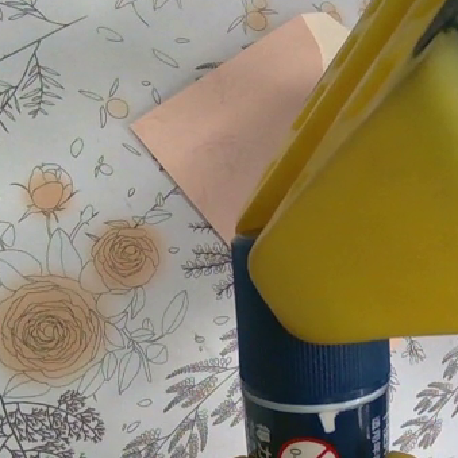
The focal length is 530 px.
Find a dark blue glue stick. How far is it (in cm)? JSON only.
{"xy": [314, 399], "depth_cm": 7.9}
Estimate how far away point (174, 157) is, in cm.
23.2
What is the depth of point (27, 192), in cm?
20.5
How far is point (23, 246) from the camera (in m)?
0.20
